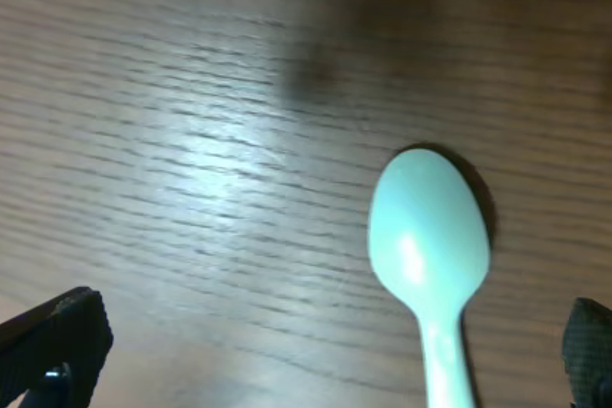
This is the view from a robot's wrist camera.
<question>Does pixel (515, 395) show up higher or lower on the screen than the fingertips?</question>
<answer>In the image, pixel (515, 395) appears lower than the fingertips.</answer>
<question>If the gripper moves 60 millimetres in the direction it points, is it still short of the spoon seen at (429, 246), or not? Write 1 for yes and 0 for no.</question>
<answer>0</answer>
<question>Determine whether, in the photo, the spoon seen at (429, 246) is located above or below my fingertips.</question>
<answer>The spoon seen at (429, 246) appears above the fingertips in the photo.</answer>
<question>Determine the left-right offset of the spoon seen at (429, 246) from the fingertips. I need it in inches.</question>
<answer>Close to 1.1 inches to the right.</answer>
